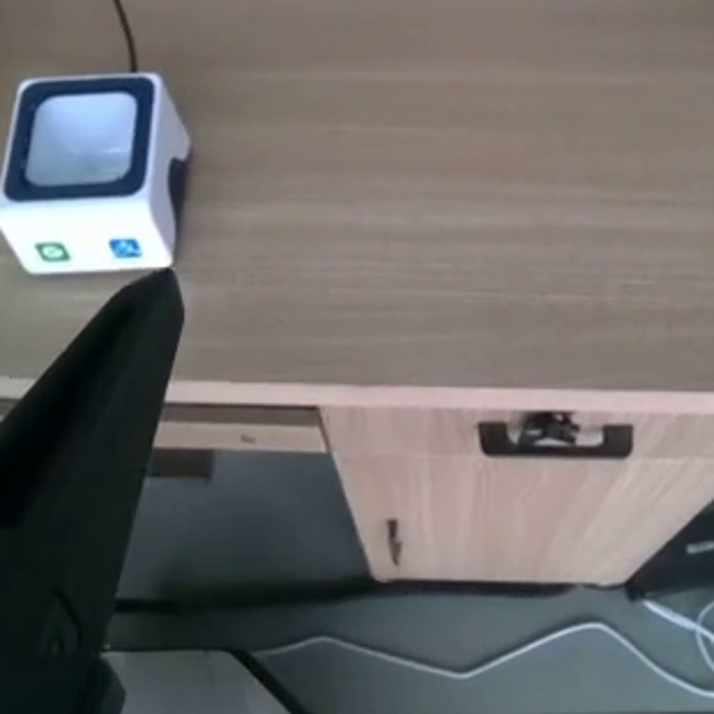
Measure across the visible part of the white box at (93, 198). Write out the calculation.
Real span ≈ 12.3 cm
Edges: (93, 77), (93, 270)
Span in the image = 270 - 77 = 193 px
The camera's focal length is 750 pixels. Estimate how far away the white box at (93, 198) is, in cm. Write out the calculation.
Distance = focal length × real span / span in the image = 750 × 12.3 / 193 = 47.8 cm
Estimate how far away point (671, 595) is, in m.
1.09
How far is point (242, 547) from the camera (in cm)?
108.6
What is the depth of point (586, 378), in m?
0.45
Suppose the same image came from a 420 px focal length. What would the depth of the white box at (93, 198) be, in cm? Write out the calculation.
Distance = focal length × real span / span in the image = 420 × 12.3 / 193 = 26.8 cm
